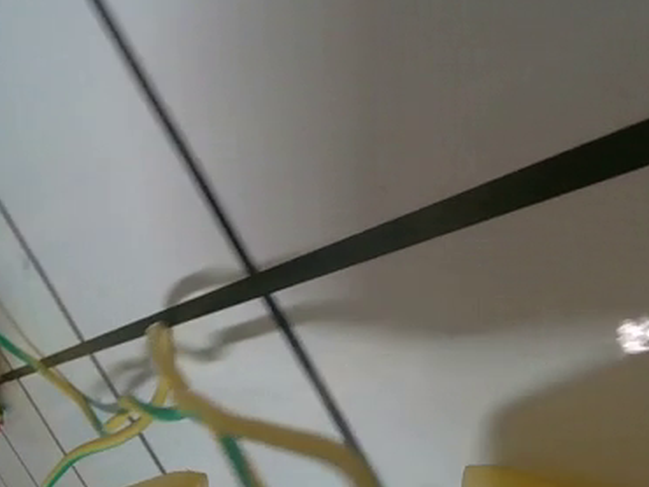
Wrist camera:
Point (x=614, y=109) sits 0.062 meters from the camera.
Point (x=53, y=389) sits 0.243 meters from the camera.
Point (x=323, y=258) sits 0.101 meters from the camera.
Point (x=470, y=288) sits 0.084 meters from the camera.
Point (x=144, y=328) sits 0.160 meters from the camera.
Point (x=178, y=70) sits 0.105 meters from the camera.
